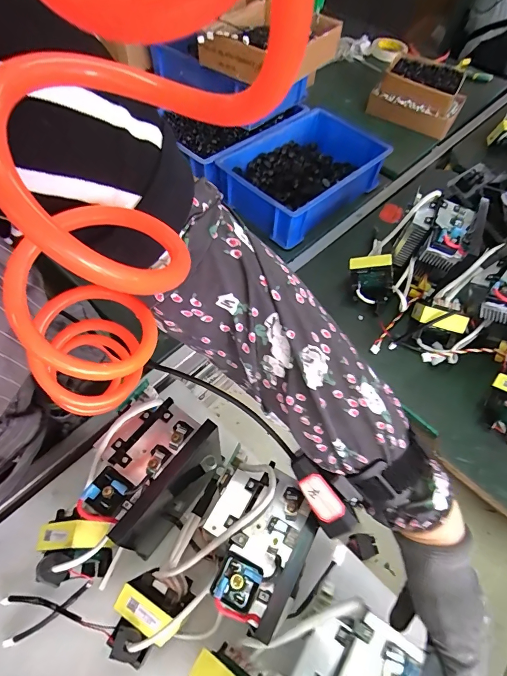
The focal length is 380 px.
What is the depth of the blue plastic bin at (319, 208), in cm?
75.5
